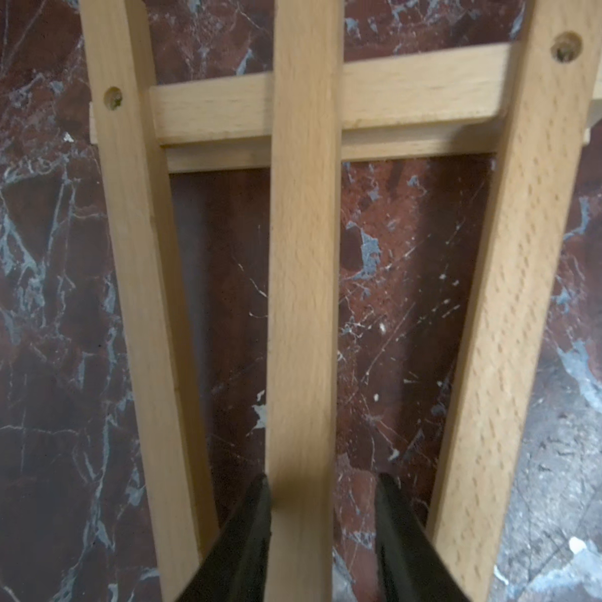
Prompt: For alignment with the wooden bar @ 528,205, is a rightward move of the end effector required? Yes or no?
Response: yes

Prompt: Estimate the distance between the camera and the wooden bar @ 528,205. In inches, please.
Response: 3.7

Prompt: The wooden bar @ 528,205: how far above or below the gripper axis, as the wrist camera sees it (inches)?
Response: up 2.7

